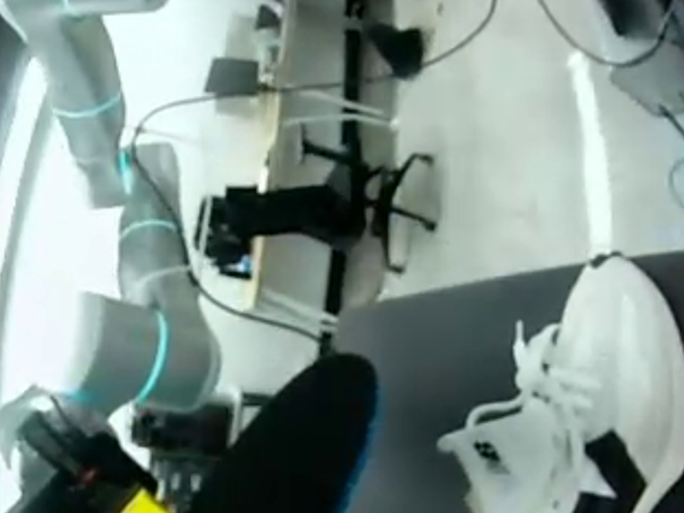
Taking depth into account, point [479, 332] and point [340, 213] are 1.80 m apart.
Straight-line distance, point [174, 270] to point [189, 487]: 2.63 m.
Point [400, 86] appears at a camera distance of 2.95 m.
